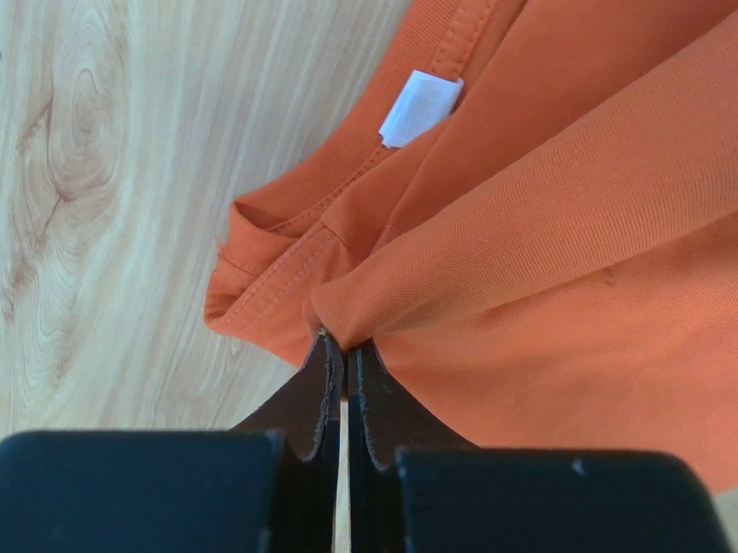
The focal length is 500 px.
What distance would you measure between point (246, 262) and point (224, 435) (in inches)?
7.26

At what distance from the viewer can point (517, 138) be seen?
16.9cm

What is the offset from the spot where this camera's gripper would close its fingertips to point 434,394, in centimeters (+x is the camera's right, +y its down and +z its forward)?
(3.3, 2.7, 5.2)

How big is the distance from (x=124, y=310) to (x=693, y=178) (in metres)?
0.243

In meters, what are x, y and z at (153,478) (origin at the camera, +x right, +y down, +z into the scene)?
(-0.014, 0.013, 0.031)

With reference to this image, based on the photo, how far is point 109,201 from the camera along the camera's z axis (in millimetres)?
233

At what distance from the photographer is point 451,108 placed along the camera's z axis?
0.180 meters

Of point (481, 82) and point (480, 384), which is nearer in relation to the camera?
point (481, 82)

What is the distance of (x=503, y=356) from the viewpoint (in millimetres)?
194

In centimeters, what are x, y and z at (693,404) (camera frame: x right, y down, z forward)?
(12.5, 4.9, 19.4)

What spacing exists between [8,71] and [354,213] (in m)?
0.179

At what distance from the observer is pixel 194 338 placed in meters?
0.245

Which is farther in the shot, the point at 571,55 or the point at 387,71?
the point at 387,71

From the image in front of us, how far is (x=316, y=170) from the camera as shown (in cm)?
19.8

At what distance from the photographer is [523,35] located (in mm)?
165

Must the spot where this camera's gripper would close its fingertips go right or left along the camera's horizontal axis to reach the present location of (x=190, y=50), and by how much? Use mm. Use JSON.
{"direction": "left", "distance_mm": 67}

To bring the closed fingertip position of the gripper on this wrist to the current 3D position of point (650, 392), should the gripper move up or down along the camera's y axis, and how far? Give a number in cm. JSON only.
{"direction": "down", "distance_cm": 2.5}

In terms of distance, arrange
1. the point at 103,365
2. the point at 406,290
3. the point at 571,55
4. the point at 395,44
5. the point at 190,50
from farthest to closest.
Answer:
the point at 103,365 > the point at 190,50 > the point at 395,44 > the point at 571,55 > the point at 406,290

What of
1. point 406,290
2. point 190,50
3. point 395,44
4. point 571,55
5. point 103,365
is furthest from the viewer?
point 103,365

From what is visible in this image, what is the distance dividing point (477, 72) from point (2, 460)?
17.9 cm

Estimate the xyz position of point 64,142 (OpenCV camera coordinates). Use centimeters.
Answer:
(-14.3, -6.3, 22.8)

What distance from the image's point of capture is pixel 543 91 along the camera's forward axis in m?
0.165

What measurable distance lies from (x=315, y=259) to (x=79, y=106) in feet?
0.434

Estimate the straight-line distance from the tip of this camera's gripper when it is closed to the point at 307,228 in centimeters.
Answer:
7.1

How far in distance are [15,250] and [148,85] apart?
12.1 cm

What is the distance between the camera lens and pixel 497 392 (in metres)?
0.203

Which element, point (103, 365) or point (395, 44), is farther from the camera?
point (103, 365)
